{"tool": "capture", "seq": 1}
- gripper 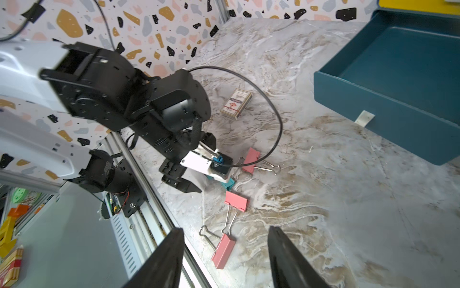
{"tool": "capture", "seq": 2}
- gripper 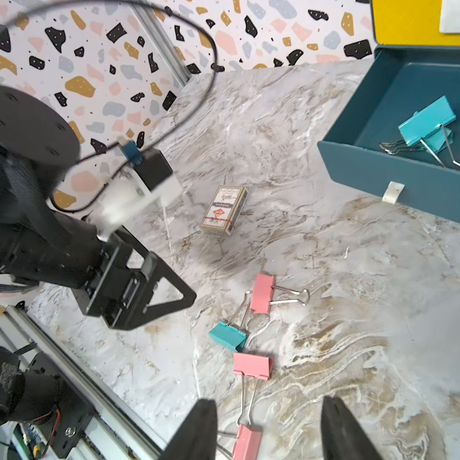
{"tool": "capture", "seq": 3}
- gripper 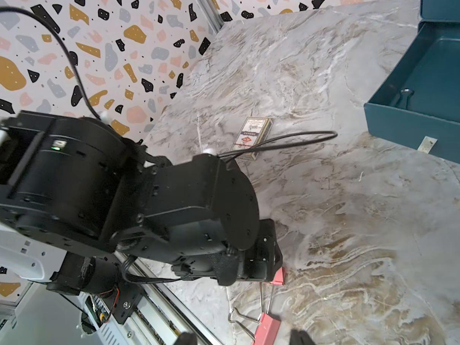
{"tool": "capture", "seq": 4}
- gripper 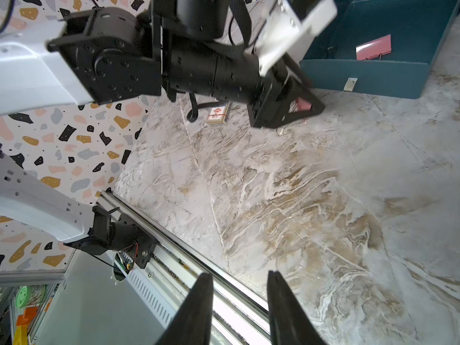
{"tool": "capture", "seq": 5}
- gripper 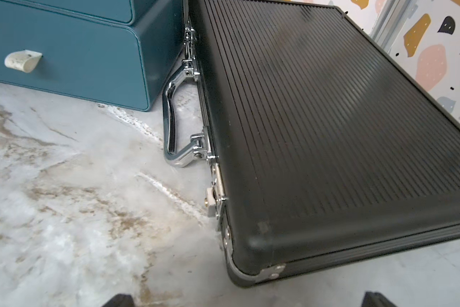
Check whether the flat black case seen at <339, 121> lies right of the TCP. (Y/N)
Y
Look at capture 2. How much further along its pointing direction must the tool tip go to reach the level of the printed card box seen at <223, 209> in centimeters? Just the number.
41.4
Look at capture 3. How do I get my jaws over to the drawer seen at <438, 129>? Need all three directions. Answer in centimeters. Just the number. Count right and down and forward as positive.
23.7, -1.7, 25.7
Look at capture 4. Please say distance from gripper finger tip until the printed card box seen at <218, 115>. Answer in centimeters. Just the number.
44.0
